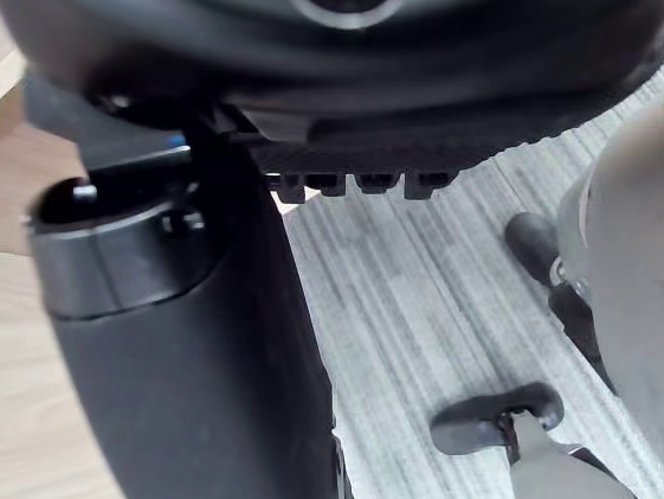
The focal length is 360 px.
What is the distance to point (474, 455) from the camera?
55.1 cm

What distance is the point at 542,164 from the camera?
0.59m

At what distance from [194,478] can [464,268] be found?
0.60m

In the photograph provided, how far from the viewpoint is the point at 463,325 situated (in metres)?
0.59

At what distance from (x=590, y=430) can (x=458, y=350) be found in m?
0.20

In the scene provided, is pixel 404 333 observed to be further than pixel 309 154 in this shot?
Yes

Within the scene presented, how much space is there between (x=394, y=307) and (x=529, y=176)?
1.006ft

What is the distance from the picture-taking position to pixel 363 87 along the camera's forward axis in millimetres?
46

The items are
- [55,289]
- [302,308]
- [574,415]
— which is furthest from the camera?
[574,415]

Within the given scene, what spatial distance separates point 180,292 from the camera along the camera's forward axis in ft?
0.14

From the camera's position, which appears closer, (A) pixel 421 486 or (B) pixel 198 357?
(B) pixel 198 357

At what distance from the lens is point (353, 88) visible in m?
0.05

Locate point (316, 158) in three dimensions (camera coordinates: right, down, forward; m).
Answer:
(-0.003, -0.019, 0.076)

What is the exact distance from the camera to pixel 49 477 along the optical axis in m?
0.40

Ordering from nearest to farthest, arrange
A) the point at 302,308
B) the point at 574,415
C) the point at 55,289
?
the point at 55,289, the point at 302,308, the point at 574,415

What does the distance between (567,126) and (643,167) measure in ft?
0.39

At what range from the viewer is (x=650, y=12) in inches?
1.67

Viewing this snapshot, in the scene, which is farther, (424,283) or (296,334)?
(424,283)

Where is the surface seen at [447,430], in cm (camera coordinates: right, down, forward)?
(17.5, 27.3, 52.8)

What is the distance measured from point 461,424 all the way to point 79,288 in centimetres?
58.4

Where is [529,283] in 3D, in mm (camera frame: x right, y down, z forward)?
(310, 55, 563)

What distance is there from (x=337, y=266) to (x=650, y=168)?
55.6cm

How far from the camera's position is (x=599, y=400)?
0.51 metres
